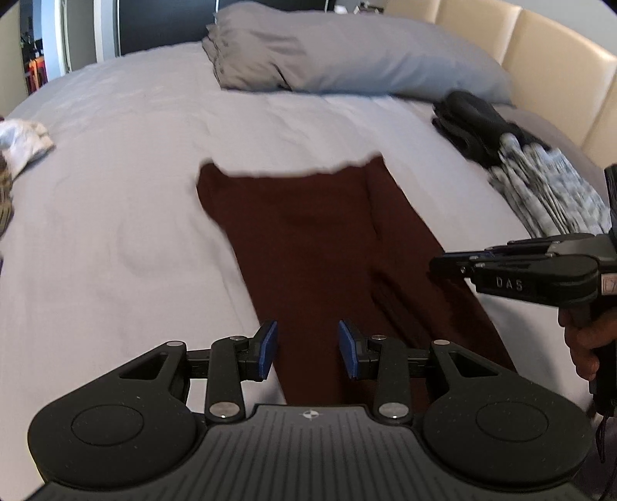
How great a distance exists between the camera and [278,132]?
420mm

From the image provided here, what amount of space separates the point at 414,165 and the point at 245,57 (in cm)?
46.2

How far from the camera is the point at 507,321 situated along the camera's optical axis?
24.8 cm

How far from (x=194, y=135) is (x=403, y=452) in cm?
45.3

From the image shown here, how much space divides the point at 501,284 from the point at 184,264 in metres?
0.245

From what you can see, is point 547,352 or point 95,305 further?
point 547,352

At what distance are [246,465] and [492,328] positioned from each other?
8.85 inches

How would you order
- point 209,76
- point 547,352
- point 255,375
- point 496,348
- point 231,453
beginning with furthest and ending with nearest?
point 209,76 → point 547,352 → point 496,348 → point 255,375 → point 231,453

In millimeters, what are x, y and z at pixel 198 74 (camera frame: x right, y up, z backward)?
(-304, 491, -615)

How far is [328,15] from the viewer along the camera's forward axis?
2.173 ft

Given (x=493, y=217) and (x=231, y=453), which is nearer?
(x=231, y=453)

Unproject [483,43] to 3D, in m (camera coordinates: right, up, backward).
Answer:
(0.745, 0.926, -0.806)

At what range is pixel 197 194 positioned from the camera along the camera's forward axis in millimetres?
298

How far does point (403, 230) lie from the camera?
274 mm

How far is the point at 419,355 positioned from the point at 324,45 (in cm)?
70.7

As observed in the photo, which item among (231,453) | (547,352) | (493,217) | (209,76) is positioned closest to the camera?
(231,453)

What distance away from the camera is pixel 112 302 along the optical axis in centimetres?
19.9

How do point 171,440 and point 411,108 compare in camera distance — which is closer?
point 171,440

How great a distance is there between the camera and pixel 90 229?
0.792 ft

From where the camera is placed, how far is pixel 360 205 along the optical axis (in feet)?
1.015

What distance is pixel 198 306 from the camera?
0.214 meters

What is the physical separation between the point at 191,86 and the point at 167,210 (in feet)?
1.528

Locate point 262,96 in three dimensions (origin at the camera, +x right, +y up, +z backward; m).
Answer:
(-0.102, 0.336, -0.526)
